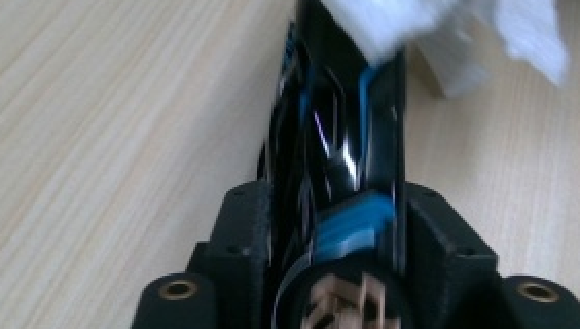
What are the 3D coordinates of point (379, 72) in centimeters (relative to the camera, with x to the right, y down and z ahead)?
(1.8, -1.9, 9.2)

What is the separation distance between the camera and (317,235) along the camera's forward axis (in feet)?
0.267

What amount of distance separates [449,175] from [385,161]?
3.37 inches

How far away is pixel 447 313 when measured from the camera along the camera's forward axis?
2.88 inches

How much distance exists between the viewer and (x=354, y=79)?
0.091 metres

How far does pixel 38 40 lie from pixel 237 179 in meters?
0.122

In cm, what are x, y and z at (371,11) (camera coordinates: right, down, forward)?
(1.4, -2.6, 7.9)

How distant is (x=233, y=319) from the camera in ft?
0.244

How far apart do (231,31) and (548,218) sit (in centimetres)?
14.8

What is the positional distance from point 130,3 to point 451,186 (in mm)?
168

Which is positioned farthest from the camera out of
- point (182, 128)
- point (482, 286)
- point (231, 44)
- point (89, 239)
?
point (231, 44)

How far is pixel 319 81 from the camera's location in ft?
0.301

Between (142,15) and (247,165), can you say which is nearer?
(247,165)

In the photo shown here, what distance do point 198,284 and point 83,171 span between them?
0.120 metres

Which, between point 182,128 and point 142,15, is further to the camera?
point 142,15

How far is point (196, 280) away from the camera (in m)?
0.070

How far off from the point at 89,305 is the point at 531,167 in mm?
161

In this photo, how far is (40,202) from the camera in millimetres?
163

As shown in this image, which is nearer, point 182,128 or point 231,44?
point 182,128

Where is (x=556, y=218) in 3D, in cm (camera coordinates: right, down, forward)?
(9.1, 1.9, 15.1)

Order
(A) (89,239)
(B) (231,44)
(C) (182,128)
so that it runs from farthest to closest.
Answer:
(B) (231,44), (C) (182,128), (A) (89,239)

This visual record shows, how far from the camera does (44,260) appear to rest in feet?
0.498

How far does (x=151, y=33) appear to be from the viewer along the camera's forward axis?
205 millimetres
